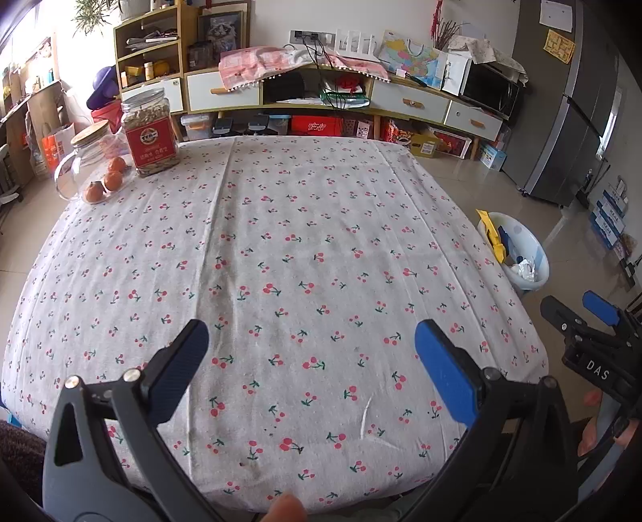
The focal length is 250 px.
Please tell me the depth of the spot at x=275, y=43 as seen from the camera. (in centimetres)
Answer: 100 cm
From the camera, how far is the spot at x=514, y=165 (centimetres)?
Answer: 123 cm
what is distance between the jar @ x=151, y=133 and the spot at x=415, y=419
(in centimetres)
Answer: 53 cm
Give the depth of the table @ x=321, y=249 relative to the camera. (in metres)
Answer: 0.29 m
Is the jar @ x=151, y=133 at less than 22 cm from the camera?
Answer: No
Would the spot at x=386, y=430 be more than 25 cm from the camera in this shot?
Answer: No
